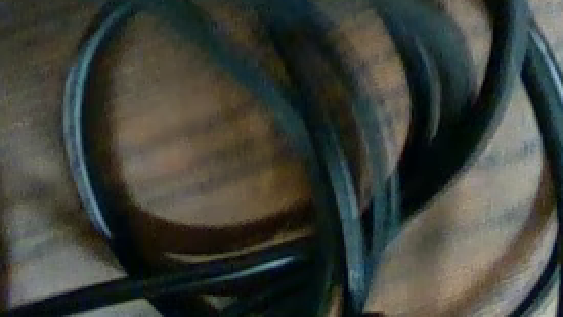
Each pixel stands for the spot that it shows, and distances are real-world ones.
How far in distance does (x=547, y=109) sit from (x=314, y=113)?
0.038m

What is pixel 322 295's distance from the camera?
4.16 inches

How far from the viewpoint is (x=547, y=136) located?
0.104 meters

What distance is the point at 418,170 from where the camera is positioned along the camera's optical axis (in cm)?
10.3

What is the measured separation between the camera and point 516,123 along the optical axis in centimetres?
10.4

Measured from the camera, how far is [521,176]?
0.349ft

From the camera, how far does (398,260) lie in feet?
0.359

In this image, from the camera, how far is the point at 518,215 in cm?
10.8

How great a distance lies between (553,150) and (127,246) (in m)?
0.069

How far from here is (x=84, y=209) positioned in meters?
0.104

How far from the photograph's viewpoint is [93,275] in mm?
107

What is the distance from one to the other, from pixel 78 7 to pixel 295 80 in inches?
1.27

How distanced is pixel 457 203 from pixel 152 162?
0.049 metres

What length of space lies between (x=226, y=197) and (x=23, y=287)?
0.111 feet

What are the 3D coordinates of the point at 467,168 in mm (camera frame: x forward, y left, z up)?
(104, -30, -2)

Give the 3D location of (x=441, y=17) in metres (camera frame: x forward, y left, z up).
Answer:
(0.096, -0.024, 0.021)

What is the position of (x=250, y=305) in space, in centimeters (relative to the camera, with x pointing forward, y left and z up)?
(10.7, 0.5, -2.3)

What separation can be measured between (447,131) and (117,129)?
5.0 centimetres
